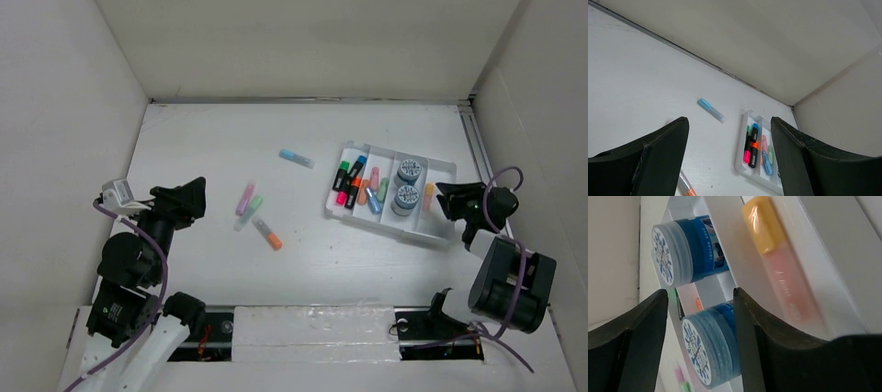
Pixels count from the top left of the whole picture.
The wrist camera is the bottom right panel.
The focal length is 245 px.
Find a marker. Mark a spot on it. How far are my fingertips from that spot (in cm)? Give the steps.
Where the fingertips would meet: at (700, 293), depth ≈ 14.9 cm
Marker: at (779, 256), depth ≈ 19.2 cm
Ahead = object depth - fingertip depth = 19.2 - 14.9 = 4.3 cm
Right of the fingertips ≈ 6.0 cm
Down from the fingertips ≈ -2.3 cm
Distance = √(ahead² + right² + down²) = √(4.3² + 6.0² + (-2.3)²) = 7.7 cm
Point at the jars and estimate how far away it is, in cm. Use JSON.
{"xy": [686, 256], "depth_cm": 21.4}
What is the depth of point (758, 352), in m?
0.075
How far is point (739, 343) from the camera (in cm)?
12.4
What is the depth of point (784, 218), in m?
0.180
